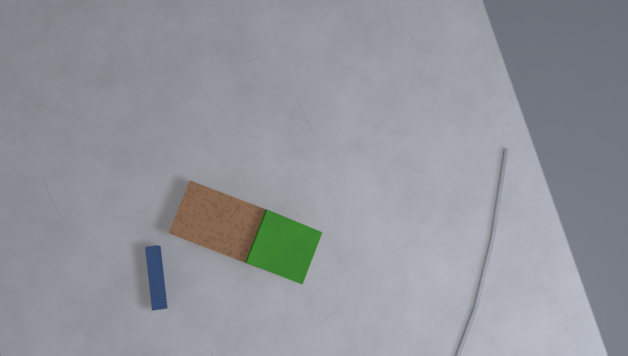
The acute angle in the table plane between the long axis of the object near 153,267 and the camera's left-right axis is 82°.
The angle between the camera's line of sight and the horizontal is 82°.
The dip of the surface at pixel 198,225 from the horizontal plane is 0°.
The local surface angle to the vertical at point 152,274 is 90°.
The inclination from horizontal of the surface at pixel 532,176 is 0°.
